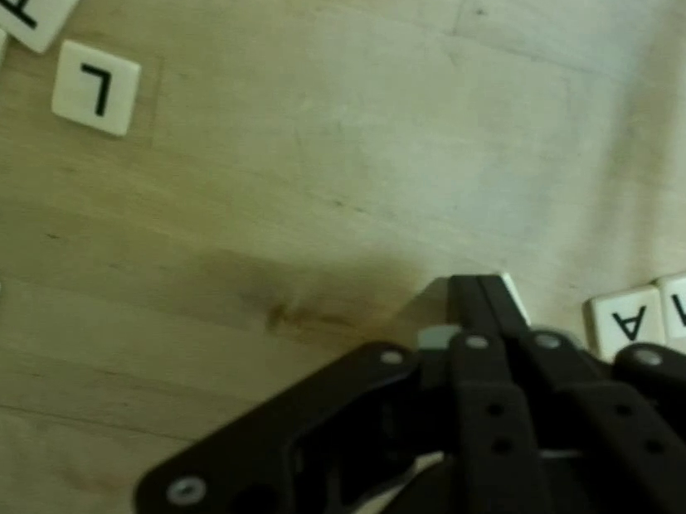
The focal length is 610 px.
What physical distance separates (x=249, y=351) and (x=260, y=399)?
0.017 m

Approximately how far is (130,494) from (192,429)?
1.31 inches

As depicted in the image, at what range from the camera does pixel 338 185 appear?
165mm

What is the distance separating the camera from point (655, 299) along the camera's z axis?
17.2cm

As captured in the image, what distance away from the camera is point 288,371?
0.608 ft

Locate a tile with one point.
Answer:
(515, 295)

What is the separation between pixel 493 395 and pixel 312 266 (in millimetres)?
83

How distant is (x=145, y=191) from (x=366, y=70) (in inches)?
2.66

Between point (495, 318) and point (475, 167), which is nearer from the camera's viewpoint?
point (495, 318)

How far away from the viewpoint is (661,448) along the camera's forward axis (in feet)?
0.283

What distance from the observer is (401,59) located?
0.153m

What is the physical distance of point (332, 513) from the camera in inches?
4.20

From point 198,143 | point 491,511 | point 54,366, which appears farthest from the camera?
point 54,366

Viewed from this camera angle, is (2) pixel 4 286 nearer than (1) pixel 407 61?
No

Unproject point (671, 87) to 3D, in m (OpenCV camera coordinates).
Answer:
(0.084, -0.044, 0.154)

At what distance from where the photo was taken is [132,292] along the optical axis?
0.582 ft

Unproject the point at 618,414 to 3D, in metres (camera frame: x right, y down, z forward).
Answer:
(0.043, 0.025, 0.094)

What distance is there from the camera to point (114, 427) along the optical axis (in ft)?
0.635
